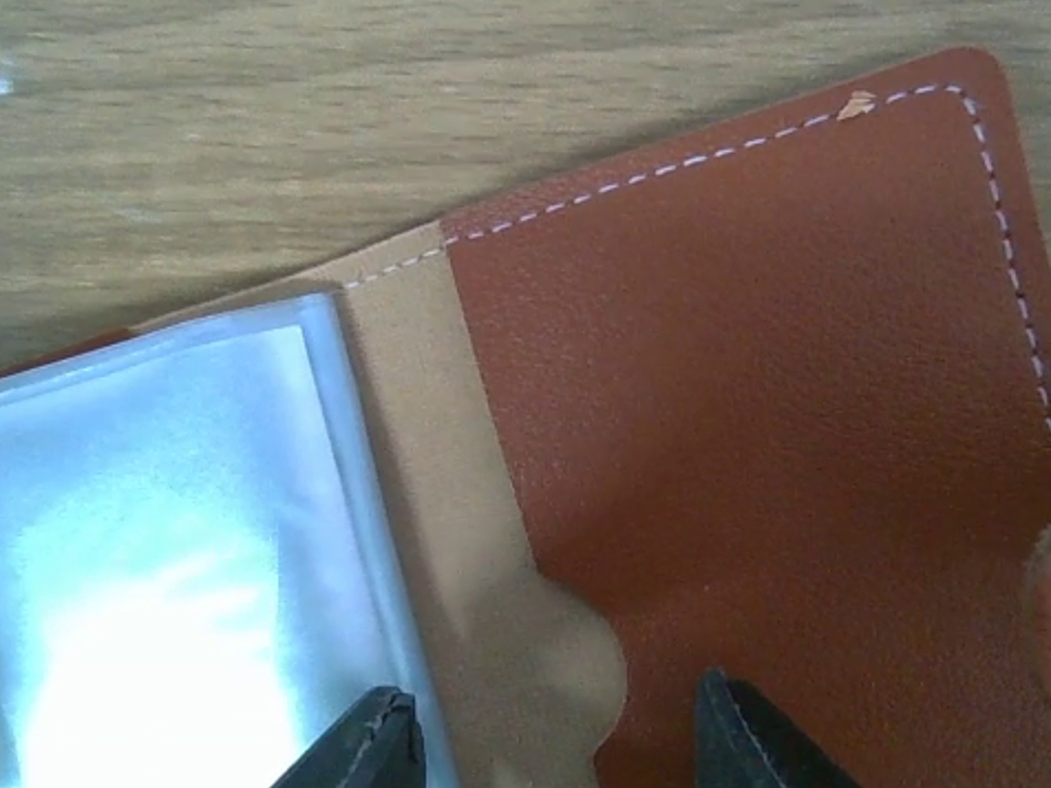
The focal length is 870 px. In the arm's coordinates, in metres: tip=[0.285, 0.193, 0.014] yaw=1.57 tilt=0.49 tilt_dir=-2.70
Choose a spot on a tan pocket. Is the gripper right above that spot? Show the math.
Tan pocket: at (508, 634)
Spot straight below the gripper: (572, 715)
Gap right in the image ≈ -0.008 m
Gap up in the image ≈ 0.010 m
Image right, in the arm's axes = (cos(yaw), sin(yaw)) = (cos(1.57), sin(1.57)) = (0.001, 1.000)
Image up, in the arm's axes = (-sin(yaw), cos(yaw)) = (-1.000, 0.001)
Move = gap right × image right + gap up × image up = -0.008 × (0.001, 1.000) + 0.010 × (-1.000, 0.001) = (-0.010, -0.008) m
New position = tip + move = (0.285, 0.193) + (-0.010, -0.008) = (0.275, 0.185) m
Length of the move = √((-0.010)² + (-0.008)²) = 0.013 m
Lined up (within 0.02 m)? 0.013 < 0.02, so yes
